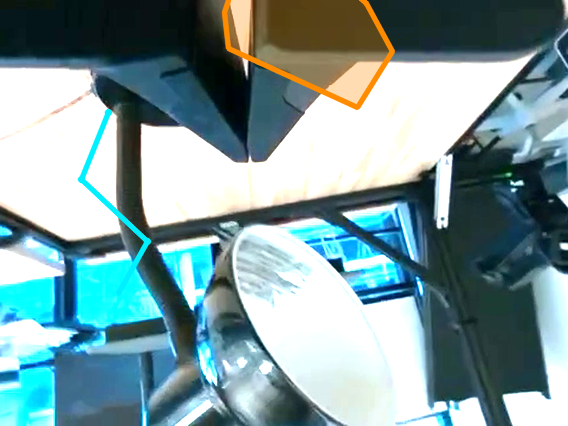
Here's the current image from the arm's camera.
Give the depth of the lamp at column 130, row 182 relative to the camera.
about 31 cm
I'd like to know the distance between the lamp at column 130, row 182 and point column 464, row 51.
about 31 cm
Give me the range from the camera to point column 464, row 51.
about 3 cm
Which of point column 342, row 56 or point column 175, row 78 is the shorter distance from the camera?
point column 342, row 56
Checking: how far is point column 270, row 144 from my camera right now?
about 9 cm
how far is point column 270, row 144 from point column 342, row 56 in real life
about 6 cm
